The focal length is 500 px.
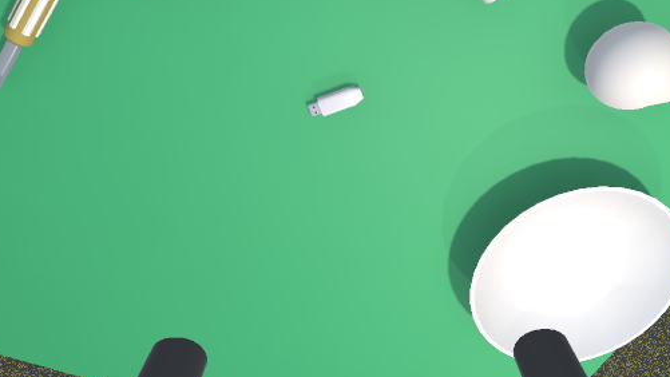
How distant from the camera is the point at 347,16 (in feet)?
0.980

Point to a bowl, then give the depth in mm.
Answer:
[581, 270], 381 mm

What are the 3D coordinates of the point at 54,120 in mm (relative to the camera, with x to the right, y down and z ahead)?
(-178, -43, 327)

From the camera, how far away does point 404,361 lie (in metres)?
0.427

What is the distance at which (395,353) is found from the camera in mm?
423

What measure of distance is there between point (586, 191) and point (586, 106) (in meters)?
0.058

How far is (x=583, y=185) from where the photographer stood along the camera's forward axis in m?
0.351

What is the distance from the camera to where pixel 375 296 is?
395 millimetres

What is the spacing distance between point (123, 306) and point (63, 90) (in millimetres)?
171

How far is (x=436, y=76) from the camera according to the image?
315mm

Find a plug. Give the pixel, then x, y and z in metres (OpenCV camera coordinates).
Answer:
[336, 100], at (0.001, -0.055, 0.314)

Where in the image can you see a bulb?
[649, 71]

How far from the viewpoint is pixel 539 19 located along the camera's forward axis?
299 mm

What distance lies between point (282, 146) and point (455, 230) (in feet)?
0.467

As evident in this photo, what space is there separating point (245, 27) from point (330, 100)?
0.067 metres

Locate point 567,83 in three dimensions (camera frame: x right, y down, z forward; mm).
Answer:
(153, -69, 318)

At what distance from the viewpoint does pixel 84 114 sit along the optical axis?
1.068ft

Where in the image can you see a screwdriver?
(35, 6)
